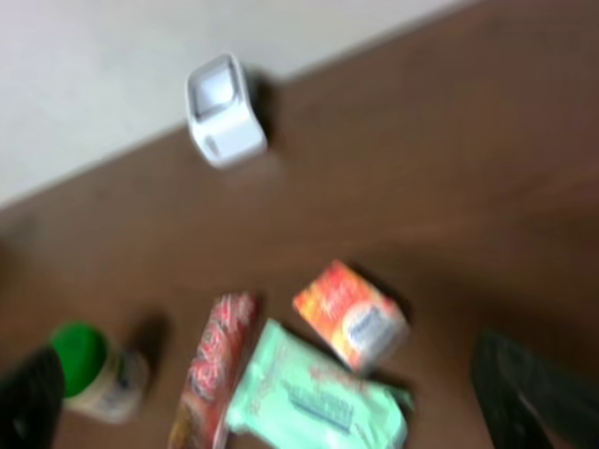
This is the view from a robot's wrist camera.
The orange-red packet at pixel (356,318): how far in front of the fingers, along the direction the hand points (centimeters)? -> About 17.3 cm
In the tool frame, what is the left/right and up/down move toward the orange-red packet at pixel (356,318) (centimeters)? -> Right: 7.3 cm, then down: 11.9 cm
